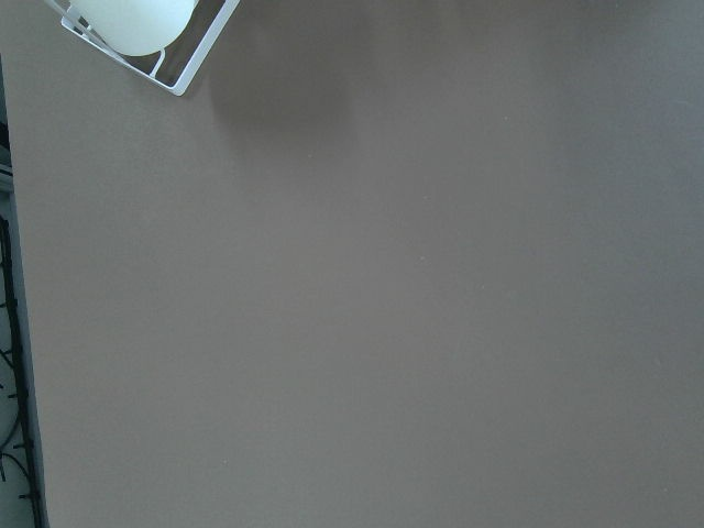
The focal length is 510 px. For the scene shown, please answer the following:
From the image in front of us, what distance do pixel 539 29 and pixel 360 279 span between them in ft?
0.78

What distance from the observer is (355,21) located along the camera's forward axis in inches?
16.27

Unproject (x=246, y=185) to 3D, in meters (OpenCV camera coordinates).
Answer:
(-0.085, -0.066, 0.414)

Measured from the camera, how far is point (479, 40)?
0.40 meters

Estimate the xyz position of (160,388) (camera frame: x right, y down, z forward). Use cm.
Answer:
(-15.4, 9.7, 40.9)

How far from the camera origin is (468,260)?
38.3cm

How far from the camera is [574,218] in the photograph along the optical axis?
1.232 feet

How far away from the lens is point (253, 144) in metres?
0.42

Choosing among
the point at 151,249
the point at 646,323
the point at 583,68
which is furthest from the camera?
the point at 151,249

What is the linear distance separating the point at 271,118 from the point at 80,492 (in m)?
0.34

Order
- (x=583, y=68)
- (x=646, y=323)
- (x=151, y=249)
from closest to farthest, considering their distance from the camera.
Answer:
(x=646, y=323) < (x=583, y=68) < (x=151, y=249)

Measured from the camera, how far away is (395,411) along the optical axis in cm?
38.1

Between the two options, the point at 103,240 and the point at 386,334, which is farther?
the point at 103,240

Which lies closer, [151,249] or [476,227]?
[476,227]

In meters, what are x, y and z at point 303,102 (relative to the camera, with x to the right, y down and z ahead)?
(-0.040, -0.133, 0.413)

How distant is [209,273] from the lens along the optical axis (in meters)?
0.41

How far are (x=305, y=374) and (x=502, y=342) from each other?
14.9cm

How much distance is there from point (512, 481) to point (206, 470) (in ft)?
0.76

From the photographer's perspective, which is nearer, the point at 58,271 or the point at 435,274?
the point at 435,274

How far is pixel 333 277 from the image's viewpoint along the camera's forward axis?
396 mm

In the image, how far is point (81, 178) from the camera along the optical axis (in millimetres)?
435

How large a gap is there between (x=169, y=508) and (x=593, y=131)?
43.3cm

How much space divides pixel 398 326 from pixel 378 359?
0.095 ft
